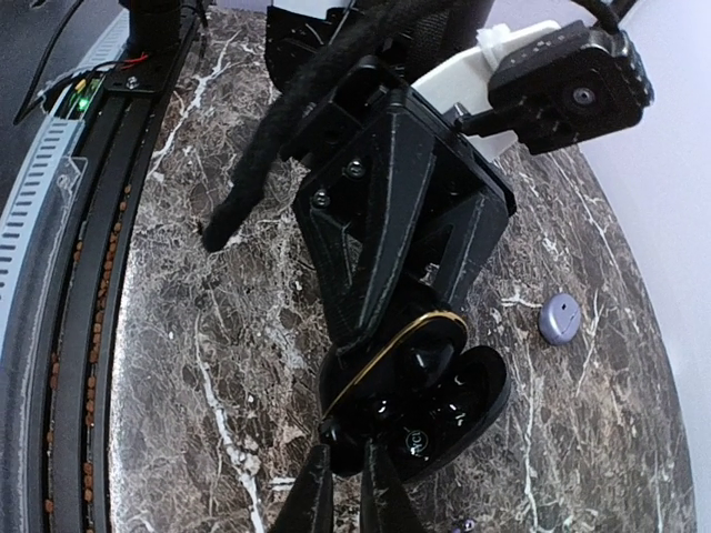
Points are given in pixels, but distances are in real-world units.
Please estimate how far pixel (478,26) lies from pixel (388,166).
Estimated: 11.8 centimetres.
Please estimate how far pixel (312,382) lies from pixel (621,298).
Estimated: 46.0 centimetres.
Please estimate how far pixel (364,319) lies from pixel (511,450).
Estimated: 27.0 centimetres.
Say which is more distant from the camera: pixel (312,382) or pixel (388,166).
It's pixel (312,382).
